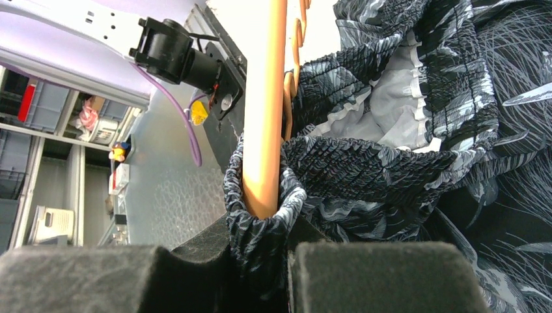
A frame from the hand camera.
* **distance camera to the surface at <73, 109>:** 2127mm
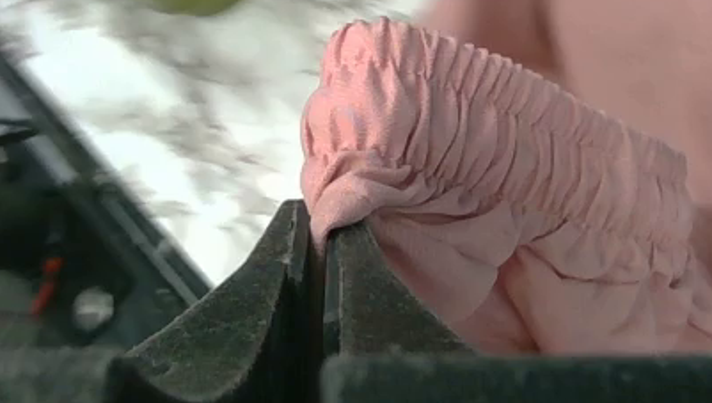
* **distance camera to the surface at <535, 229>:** 167mm
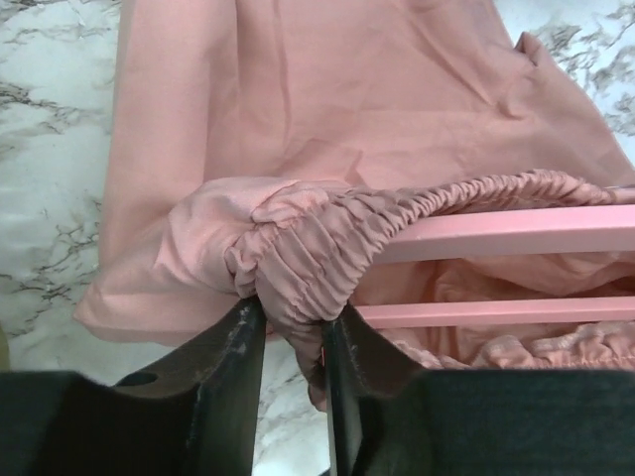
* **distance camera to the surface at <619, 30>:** 418mm
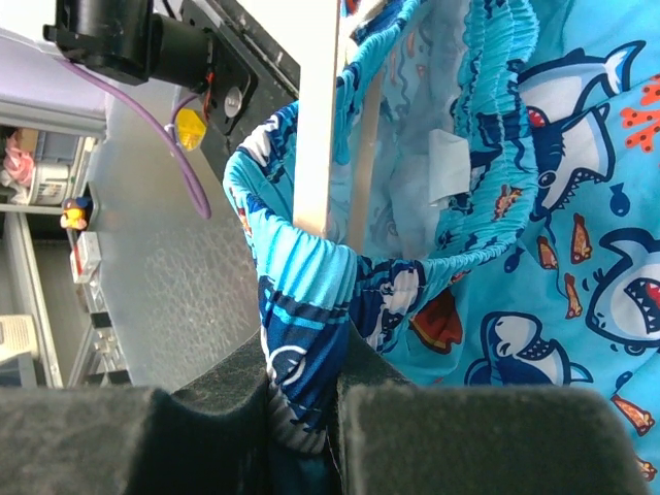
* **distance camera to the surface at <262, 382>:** 79mm
